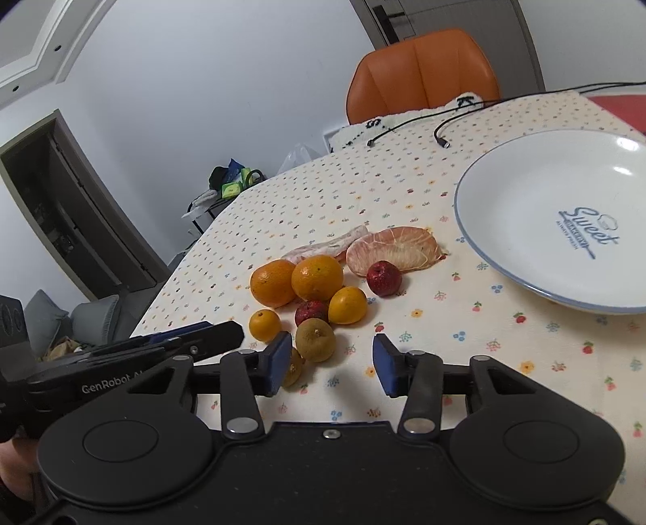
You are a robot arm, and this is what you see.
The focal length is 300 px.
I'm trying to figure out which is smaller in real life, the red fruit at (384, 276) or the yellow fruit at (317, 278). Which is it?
The red fruit
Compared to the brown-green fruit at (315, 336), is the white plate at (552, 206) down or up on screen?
Up
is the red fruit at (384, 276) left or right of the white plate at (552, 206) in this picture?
Left
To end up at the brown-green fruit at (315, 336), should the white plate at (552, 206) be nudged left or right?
Left
